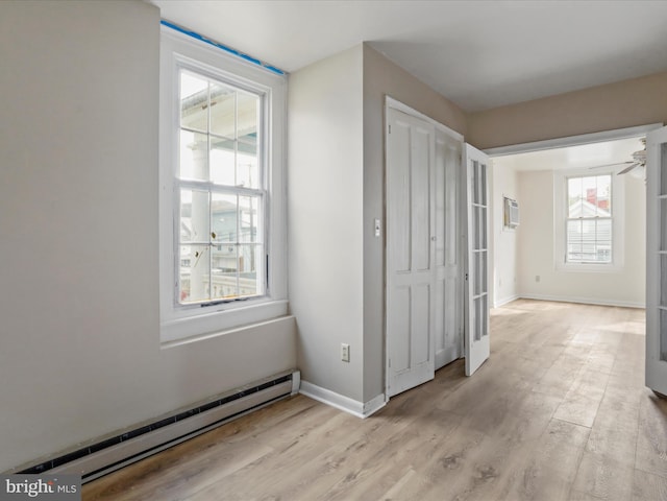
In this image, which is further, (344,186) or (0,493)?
(344,186)

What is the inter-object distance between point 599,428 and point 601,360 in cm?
170

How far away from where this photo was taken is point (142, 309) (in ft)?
7.13

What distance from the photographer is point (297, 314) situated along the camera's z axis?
308 cm

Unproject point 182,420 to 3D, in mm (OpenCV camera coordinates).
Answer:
(-928, 1043, 2312)

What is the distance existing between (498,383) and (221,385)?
2286mm

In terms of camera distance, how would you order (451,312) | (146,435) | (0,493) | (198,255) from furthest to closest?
(451,312) → (198,255) → (146,435) → (0,493)

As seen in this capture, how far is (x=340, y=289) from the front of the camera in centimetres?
278

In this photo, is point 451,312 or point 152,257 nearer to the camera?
point 152,257

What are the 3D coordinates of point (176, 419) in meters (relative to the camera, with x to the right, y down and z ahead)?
(-0.96, 1.03, 2.29)

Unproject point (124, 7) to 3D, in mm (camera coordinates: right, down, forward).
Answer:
(-1159, -1344, 2082)

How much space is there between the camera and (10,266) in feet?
5.65

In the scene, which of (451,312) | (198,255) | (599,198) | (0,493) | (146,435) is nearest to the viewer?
(0,493)

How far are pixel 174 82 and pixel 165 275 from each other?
1.24 meters

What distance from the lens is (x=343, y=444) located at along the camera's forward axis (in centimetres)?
228

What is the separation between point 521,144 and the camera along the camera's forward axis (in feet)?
12.2

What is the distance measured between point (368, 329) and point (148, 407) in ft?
4.82

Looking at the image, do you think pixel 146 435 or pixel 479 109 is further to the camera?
pixel 479 109

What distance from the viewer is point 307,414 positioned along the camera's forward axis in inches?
105

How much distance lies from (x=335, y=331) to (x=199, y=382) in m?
1.00

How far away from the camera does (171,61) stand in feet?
7.91

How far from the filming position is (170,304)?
2.41 meters

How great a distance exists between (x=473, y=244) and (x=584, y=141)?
131 cm
